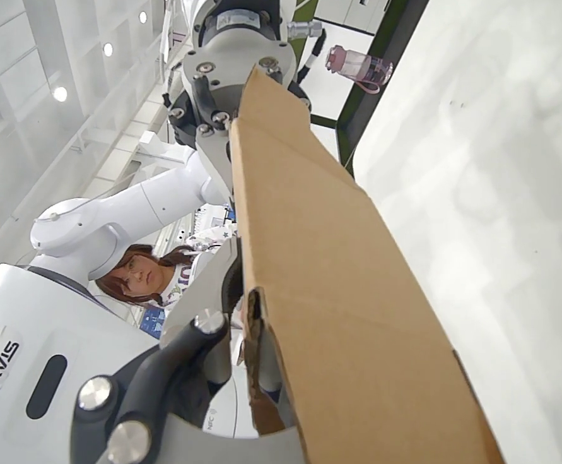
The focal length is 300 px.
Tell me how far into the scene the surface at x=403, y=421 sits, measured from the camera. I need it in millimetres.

67 millimetres

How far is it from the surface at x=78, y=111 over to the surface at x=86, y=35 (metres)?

1.255 metres

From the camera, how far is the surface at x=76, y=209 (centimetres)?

46.7 centimetres

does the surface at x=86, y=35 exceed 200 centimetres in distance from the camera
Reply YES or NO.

YES

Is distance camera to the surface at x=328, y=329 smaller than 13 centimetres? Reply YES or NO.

YES

